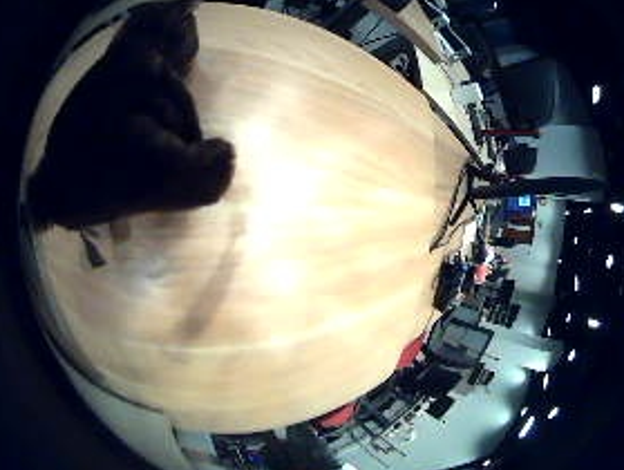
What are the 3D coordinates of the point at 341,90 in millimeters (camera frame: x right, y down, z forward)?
(36, -182, 163)

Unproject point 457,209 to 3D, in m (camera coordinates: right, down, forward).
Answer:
(0.531, -0.069, 0.483)

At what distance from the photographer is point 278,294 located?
185 mm

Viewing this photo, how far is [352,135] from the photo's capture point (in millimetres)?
184

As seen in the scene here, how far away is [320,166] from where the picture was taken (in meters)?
0.175

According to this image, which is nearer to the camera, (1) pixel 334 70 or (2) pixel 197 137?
(2) pixel 197 137

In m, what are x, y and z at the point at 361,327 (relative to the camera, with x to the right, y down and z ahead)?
(0.079, 0.158, 0.263)

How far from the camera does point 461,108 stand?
0.429m

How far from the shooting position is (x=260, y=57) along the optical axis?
11.4 centimetres

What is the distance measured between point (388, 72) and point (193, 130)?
0.319 metres

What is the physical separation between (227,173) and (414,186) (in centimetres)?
29.2

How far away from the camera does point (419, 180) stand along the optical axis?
0.263 m

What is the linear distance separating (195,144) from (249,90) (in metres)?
0.101

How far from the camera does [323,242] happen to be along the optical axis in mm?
197

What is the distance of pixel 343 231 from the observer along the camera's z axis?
8.10 inches

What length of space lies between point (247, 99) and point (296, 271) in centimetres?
18.8

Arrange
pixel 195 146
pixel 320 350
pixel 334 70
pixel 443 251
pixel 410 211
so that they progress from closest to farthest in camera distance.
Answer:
pixel 195 146
pixel 334 70
pixel 320 350
pixel 410 211
pixel 443 251

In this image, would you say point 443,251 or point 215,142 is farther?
point 443,251

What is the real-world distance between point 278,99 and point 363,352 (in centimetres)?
41.9

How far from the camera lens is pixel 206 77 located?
0.330 ft

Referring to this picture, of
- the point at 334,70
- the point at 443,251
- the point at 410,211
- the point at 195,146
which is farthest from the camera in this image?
the point at 443,251

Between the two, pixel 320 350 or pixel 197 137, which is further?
pixel 320 350

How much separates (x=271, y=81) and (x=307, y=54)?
0.070 metres
